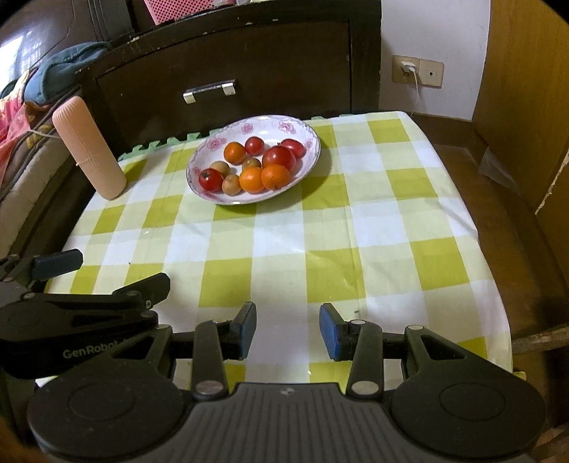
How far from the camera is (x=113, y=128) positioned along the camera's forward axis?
42.4cm

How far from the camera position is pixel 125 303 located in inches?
4.70

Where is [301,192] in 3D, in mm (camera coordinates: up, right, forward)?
(69, 18, 323)

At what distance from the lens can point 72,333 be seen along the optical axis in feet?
0.254

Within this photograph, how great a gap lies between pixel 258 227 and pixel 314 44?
0.283 m

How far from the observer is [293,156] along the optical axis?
311 millimetres

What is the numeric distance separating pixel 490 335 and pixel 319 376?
172 millimetres

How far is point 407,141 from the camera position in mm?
339

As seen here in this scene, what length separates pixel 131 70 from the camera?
0.326 m

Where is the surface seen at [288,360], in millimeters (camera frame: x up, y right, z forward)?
(-99, 2, 219)

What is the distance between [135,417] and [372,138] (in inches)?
15.89

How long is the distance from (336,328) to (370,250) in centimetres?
17.1

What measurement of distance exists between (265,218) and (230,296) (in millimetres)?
102

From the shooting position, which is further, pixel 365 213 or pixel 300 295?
pixel 365 213

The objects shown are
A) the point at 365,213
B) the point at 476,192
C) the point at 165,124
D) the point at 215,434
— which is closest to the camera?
the point at 215,434

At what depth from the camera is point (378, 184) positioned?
0.309 metres

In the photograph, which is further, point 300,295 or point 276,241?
point 276,241

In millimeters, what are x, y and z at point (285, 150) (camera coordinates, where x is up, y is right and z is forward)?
(117, -1, 305)

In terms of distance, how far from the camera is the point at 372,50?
29.7 cm

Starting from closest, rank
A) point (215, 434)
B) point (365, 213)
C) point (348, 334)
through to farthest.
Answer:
point (215, 434), point (348, 334), point (365, 213)

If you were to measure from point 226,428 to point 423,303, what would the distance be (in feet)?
0.758

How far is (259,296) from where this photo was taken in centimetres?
25.8

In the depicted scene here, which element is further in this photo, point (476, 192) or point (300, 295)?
point (476, 192)
